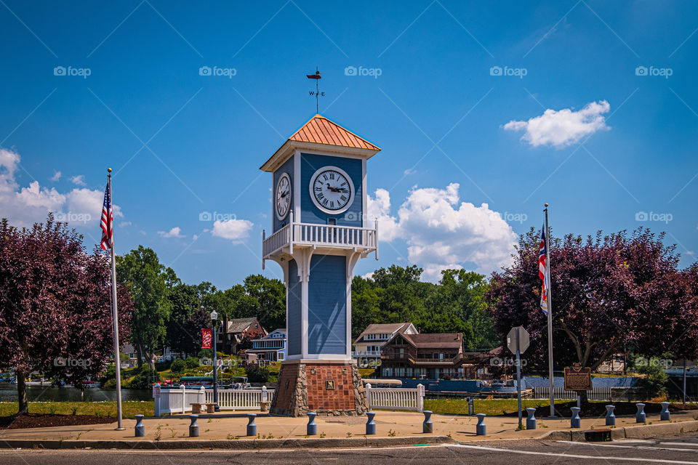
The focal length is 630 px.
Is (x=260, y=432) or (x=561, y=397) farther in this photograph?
(x=561, y=397)

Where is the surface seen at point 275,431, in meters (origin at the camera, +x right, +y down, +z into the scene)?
(-2.14, 5.81, 18.27)

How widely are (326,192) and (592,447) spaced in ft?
48.5

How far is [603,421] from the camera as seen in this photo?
20.8m

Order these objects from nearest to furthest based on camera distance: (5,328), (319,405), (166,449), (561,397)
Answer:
1. (166,449)
2. (5,328)
3. (319,405)
4. (561,397)

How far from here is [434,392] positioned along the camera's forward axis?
198 feet

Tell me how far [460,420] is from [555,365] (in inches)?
357

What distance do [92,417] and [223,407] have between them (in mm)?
8157

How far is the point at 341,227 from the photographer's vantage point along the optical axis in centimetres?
2602

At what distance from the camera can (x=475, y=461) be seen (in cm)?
1319

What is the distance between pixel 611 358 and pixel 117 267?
65.0 metres

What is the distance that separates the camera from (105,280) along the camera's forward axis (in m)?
24.3

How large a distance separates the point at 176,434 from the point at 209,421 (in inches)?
203

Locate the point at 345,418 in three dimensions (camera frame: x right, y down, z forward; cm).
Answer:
(-15, 700, 2355)

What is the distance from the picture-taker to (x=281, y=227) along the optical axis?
27922 millimetres

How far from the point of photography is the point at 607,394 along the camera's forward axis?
4334 cm

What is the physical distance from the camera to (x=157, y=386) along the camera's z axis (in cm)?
2488

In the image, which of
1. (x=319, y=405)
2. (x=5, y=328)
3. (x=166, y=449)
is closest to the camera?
(x=166, y=449)

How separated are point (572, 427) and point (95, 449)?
43.0 ft

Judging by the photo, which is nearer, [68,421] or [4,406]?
[68,421]

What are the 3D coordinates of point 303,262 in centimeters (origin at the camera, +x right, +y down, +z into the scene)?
(-186, 124, 2559)

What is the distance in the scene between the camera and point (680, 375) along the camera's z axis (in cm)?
5472
